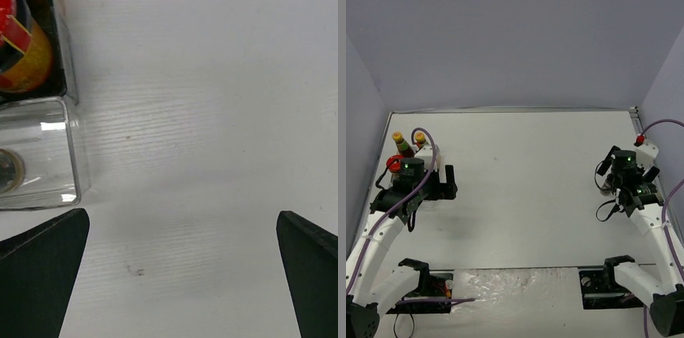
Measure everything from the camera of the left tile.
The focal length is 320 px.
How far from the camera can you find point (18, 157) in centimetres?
29.4

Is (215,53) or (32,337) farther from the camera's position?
(215,53)

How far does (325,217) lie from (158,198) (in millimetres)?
174

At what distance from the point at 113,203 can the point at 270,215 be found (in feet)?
0.51

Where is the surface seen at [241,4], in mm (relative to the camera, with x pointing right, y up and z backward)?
(71, 160, -309)

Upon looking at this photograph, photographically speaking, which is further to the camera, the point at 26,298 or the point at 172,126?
the point at 172,126

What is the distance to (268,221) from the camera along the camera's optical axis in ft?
1.03

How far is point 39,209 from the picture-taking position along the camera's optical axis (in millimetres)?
300

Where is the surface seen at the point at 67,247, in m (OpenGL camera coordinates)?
(-0.040, -0.031, -0.129)

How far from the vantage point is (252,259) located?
0.31 metres

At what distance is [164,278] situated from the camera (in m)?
0.31

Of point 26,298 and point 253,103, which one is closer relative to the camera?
point 26,298

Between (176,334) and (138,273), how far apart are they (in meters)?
0.07

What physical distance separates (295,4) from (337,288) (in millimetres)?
313

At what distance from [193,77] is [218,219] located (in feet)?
0.46

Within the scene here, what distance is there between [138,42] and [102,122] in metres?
0.08

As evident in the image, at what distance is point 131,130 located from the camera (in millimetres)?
304

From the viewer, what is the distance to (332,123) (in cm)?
31.7

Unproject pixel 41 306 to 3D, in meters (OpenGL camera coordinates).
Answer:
(-0.043, -0.046, -0.108)

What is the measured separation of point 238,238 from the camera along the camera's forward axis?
31.2cm

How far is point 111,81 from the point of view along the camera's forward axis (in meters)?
0.30
